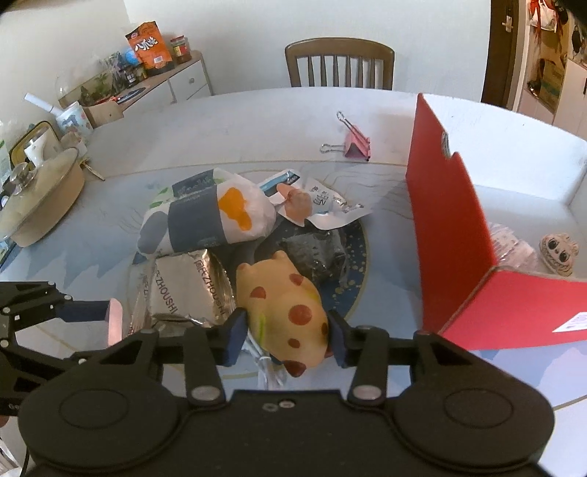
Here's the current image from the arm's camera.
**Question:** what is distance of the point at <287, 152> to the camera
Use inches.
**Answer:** Depth: 14.0 in.

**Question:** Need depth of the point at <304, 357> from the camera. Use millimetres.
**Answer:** Somewhere near 128 mm.

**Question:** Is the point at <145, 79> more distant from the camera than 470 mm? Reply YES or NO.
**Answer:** YES.

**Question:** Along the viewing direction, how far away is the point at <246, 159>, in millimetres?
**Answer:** About 360 mm.

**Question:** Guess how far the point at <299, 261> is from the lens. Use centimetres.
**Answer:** Looks like 21.4 cm.

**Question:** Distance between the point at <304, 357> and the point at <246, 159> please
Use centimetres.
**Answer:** approx 30.0 cm

